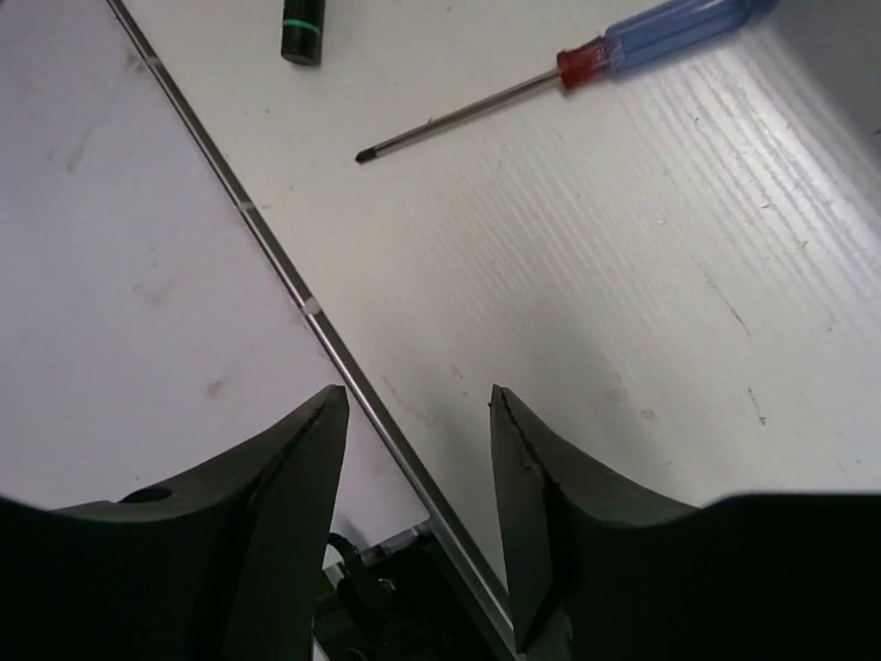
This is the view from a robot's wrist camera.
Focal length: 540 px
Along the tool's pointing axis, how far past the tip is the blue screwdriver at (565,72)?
124 mm

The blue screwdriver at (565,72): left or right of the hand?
right

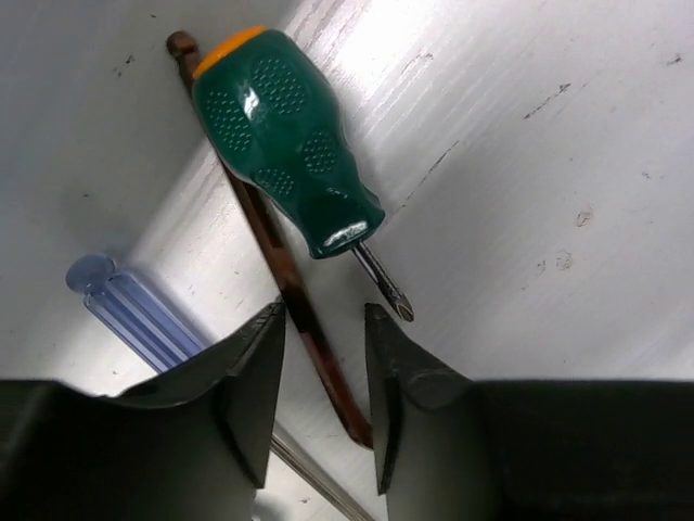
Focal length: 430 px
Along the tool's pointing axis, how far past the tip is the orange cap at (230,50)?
19 mm

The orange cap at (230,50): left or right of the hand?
left

